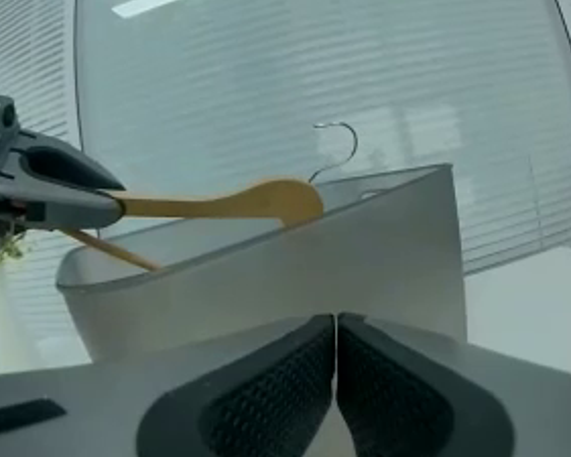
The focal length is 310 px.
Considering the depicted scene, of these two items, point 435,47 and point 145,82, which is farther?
point 145,82

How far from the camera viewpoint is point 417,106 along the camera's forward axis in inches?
19.32

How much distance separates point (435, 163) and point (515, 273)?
25.0cm

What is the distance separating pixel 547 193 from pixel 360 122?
0.41 meters

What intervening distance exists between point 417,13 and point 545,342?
58.2cm

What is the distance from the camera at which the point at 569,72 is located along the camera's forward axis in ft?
1.37

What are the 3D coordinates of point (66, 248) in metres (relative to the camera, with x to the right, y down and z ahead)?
(-0.503, 0.065, 0.666)

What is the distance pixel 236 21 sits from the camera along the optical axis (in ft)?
1.67

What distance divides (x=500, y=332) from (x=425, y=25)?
0.54 metres

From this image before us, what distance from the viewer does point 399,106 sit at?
0.50 meters

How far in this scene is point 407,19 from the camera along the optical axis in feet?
1.50

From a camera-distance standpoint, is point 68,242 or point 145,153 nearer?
point 145,153

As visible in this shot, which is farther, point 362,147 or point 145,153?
point 145,153

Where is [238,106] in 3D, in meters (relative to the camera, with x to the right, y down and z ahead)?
(-0.091, -0.220, 0.541)

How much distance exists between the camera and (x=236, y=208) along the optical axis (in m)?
0.28

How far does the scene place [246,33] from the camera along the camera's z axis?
0.51 metres

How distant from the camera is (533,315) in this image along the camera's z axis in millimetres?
354

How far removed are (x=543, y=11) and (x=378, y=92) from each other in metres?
0.43

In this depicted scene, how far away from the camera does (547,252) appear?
1.591 ft

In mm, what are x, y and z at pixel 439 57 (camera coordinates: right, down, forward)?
(283, -310, 464)

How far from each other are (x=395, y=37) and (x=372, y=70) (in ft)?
0.26
